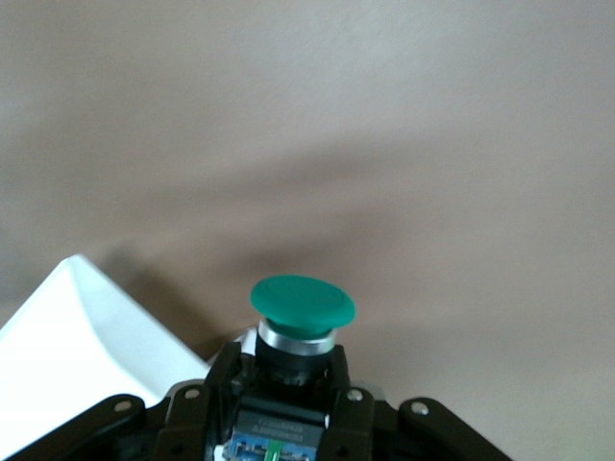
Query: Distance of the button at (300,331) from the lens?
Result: That's 5.2 inches.
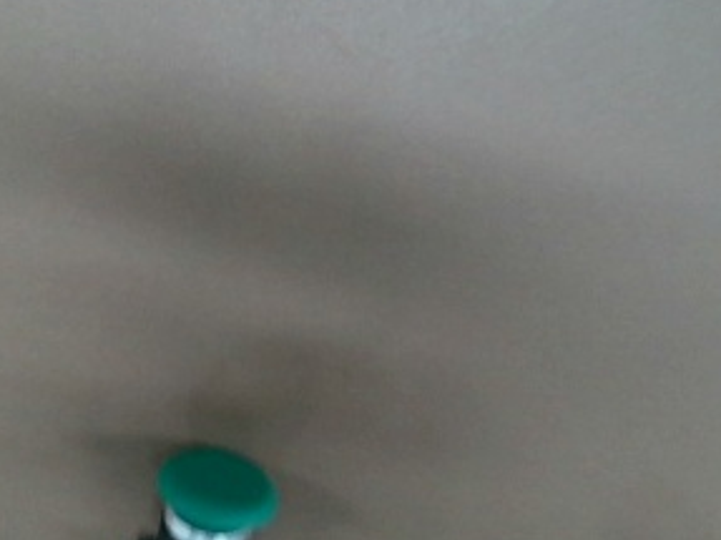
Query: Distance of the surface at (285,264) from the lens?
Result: That's 12.1 inches.
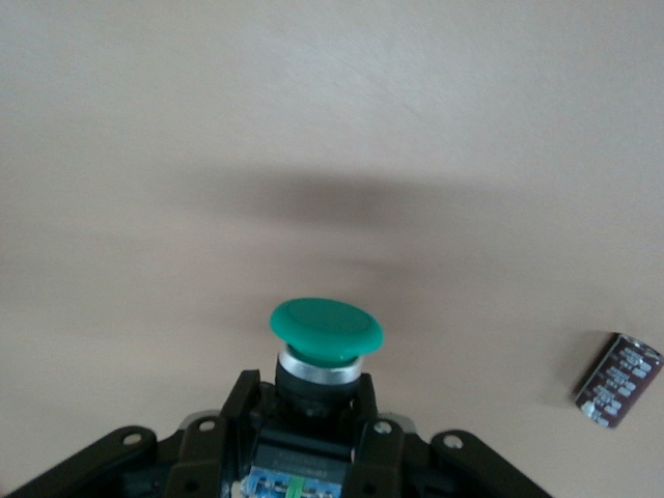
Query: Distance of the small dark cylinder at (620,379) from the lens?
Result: That's 10.7 inches.
